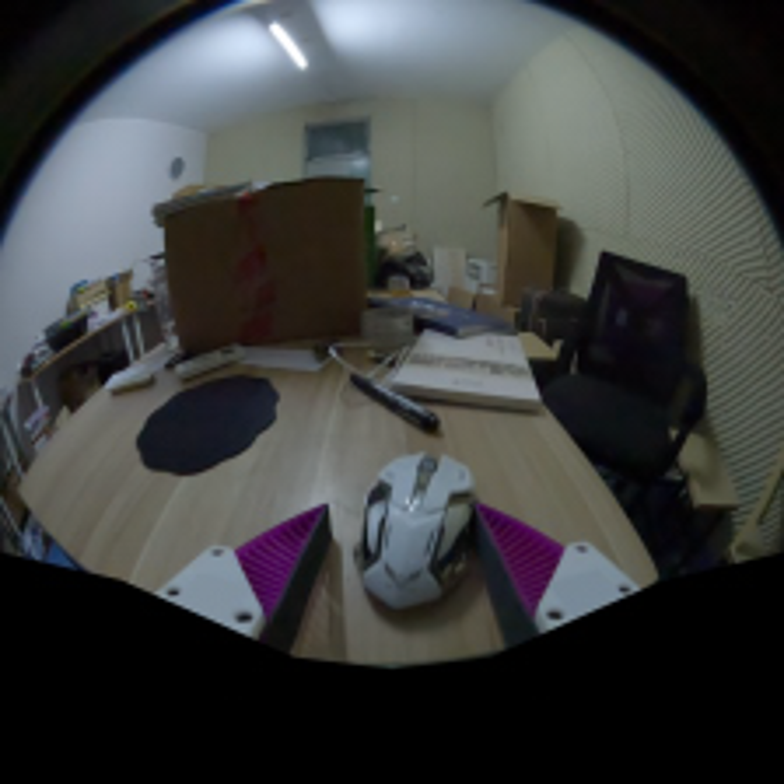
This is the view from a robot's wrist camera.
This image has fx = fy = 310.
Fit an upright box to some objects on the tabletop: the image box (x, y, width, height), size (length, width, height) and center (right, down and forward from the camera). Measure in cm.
1. white computer mouse: [354, 452, 118, 157]; [9.8, 6.0, 4.4]; [1.4, 8.2, 16.9] cm

